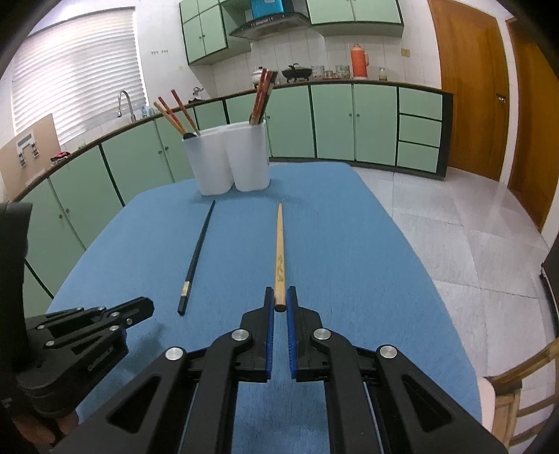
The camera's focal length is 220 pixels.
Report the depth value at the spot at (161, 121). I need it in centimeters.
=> 132.1 centimeters
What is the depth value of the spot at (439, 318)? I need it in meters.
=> 0.142 meters
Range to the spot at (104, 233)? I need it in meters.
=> 0.366 meters
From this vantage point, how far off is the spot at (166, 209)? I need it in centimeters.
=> 39.3 centimeters
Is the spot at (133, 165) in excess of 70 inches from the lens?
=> no
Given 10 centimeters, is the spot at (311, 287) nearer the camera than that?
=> no
